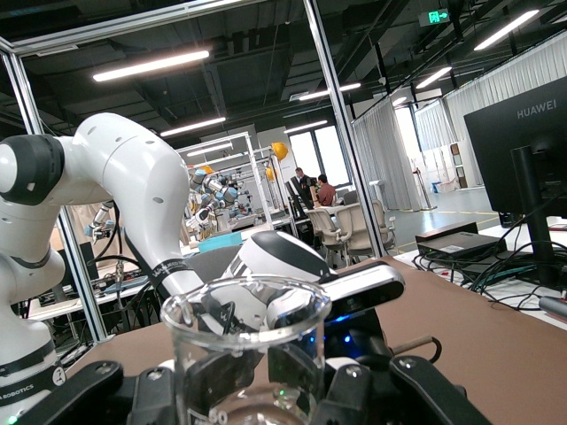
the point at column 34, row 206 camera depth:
55.7 cm
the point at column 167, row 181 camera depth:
47.4 cm
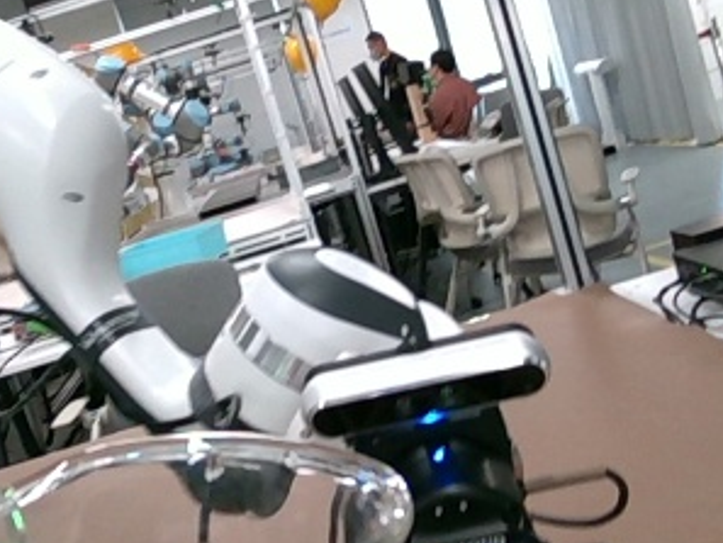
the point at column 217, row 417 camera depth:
58.8 cm
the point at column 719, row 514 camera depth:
78.3 cm
